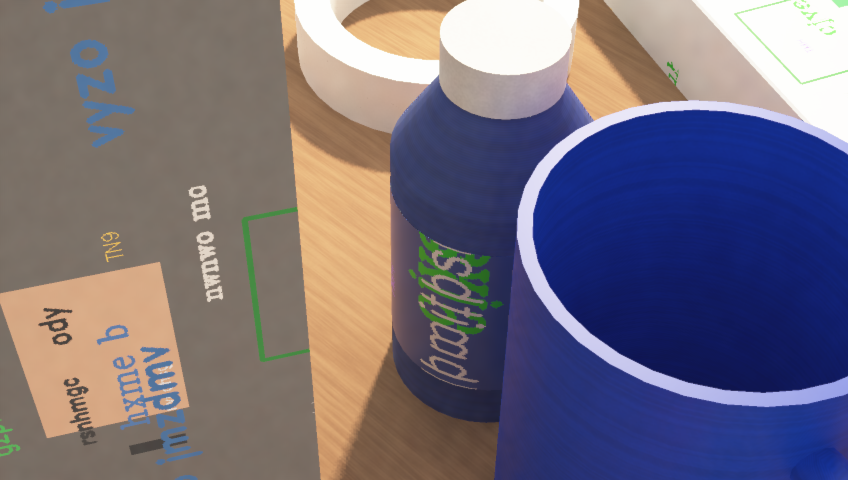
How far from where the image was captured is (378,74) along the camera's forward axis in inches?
16.78

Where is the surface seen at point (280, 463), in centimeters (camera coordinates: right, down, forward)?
(-2.5, 3.8, 22.1)

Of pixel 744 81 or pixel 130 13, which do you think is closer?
pixel 130 13

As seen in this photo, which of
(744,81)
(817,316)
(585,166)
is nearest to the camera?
(585,166)

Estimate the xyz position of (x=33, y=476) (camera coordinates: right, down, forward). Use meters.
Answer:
(-0.062, 0.037, 0.205)

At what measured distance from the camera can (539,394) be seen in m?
0.257

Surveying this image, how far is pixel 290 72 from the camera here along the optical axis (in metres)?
0.464

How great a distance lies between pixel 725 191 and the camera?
0.965 ft

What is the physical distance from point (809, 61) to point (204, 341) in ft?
0.905

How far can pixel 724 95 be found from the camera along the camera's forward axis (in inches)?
16.95

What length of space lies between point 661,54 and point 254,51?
0.326 meters

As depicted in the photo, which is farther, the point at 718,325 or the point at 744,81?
the point at 744,81

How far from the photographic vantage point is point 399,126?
1.052ft

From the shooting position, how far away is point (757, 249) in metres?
0.302

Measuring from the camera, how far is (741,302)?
1.037 ft

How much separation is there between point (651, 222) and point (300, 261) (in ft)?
0.445

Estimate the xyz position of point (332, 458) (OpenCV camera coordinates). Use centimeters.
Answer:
(-2.5, 5.9, 35.1)

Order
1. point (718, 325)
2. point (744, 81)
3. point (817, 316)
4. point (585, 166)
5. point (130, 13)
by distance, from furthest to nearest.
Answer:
point (744, 81) > point (718, 325) > point (817, 316) > point (585, 166) > point (130, 13)

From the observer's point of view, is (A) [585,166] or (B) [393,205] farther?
(B) [393,205]

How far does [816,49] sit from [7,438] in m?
0.302

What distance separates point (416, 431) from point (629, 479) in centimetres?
11.6

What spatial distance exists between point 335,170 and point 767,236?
172 millimetres

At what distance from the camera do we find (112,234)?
17.3 centimetres
